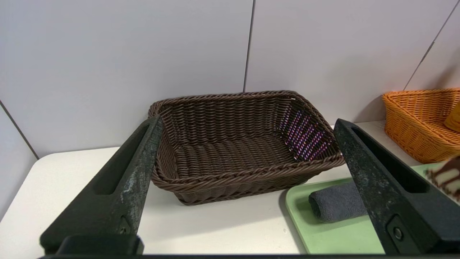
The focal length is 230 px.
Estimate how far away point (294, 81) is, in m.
0.47
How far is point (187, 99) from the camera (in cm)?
42.2
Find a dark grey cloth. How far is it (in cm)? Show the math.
Pixel: (336, 201)
Edges: (332, 186), (341, 220)
Apparent span = sqrt((341 - 332)**2 + (220 - 186)**2) = 35 px
Actual span ~ 5.0 cm
Distance from the camera = focal length * actual span / apparent span = 230 * 5.0 / 35 = 32.9 cm
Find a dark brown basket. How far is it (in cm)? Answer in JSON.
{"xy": [248, 143], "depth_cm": 48.3}
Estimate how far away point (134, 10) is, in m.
0.33
